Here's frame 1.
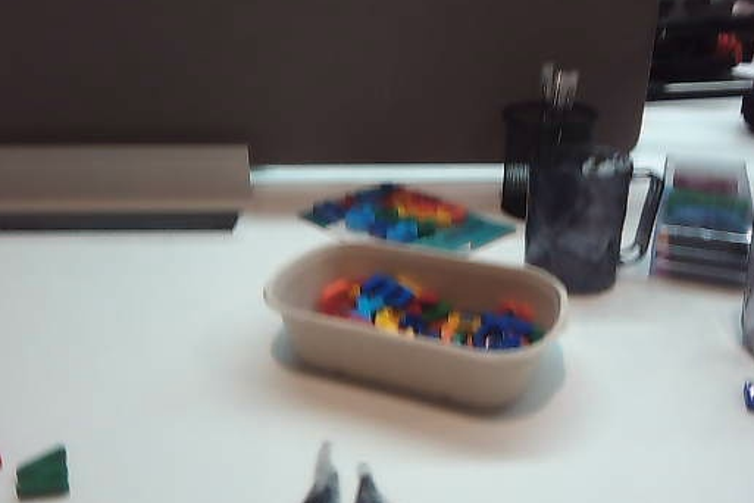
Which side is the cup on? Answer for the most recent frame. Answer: right
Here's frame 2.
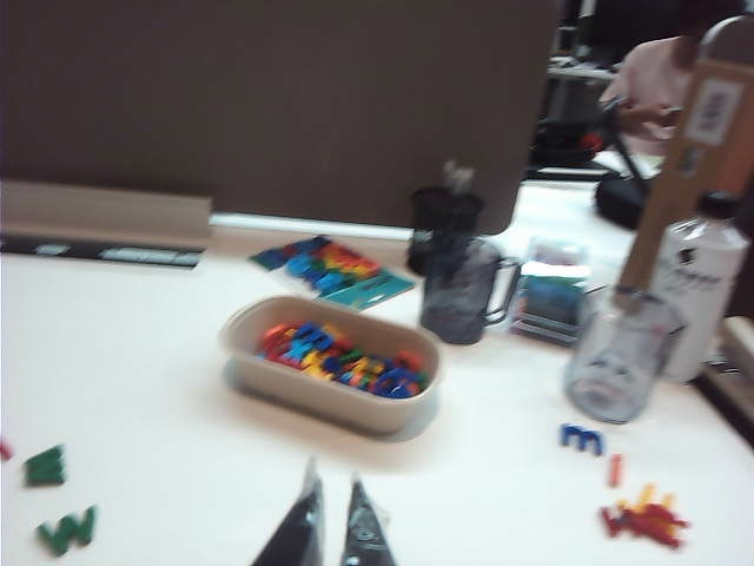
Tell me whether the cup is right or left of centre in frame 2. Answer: right
